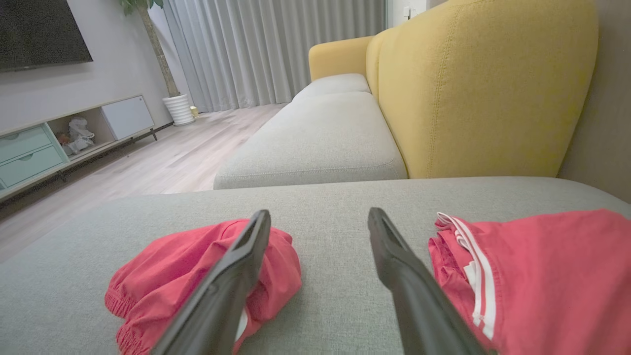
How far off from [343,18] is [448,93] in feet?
11.349

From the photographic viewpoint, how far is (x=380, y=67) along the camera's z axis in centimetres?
135.5

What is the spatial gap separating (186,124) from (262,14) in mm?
1822

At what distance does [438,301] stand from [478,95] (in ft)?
1.741

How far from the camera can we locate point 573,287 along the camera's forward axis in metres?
0.192

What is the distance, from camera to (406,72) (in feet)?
2.218

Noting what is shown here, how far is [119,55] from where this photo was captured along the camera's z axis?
2.647m

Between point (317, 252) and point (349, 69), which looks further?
point (349, 69)

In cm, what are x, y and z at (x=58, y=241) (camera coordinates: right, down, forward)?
(-48.9, 8.6, 44.0)

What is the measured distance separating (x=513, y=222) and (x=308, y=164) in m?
0.474

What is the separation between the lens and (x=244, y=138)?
228.7 centimetres

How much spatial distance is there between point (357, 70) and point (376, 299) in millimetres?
2801

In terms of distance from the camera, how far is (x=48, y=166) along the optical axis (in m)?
1.722

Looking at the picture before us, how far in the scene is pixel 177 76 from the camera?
3.524 meters

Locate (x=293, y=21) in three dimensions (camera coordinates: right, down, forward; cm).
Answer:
(-30.8, -237.6, 324.3)

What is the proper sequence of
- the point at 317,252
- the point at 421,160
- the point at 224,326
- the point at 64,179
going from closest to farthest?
the point at 224,326
the point at 317,252
the point at 421,160
the point at 64,179

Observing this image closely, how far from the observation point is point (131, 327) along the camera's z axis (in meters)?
0.183

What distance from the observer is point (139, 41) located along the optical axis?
2.904 m

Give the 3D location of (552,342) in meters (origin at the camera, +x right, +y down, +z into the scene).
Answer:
(0.169, 0.104, 0.163)

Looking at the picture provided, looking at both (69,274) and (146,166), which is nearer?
(69,274)

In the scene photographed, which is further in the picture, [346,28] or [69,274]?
[346,28]

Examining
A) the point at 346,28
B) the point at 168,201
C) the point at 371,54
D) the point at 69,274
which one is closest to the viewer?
the point at 69,274

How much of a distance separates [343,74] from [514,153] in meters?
2.475
